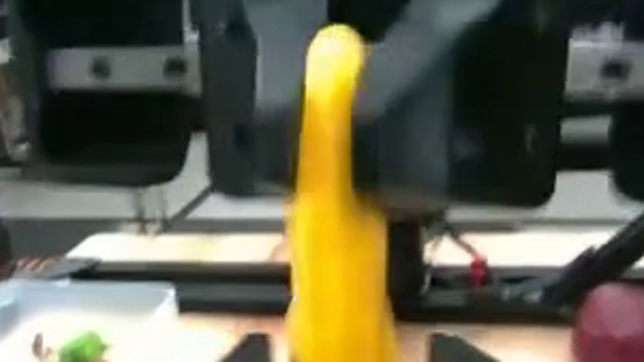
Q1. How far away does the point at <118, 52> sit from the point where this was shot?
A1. 17.8 cm

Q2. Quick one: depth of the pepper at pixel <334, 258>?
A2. 9.8 cm

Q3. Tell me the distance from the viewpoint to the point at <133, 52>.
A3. 17.8 cm

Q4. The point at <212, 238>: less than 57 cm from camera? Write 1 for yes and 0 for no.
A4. 0

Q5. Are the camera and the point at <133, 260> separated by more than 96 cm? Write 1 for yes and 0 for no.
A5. 0

